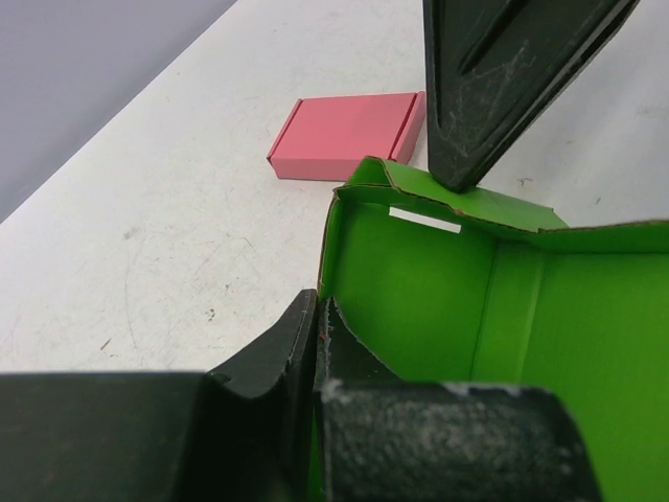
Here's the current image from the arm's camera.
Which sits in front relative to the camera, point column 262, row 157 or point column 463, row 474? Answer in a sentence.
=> Point column 463, row 474 is in front.
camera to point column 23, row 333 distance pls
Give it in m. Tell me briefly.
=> 0.421 meters.
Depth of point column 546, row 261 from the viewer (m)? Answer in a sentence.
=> That's 0.151 meters.
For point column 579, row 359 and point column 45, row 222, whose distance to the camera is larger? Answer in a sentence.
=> Point column 45, row 222 is further away.
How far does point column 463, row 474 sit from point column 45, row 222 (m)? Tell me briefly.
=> Roughly 0.634 meters.
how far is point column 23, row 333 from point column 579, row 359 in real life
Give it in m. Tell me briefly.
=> approx 0.496 meters
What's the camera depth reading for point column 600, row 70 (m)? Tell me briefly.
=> Roughly 0.324 meters.
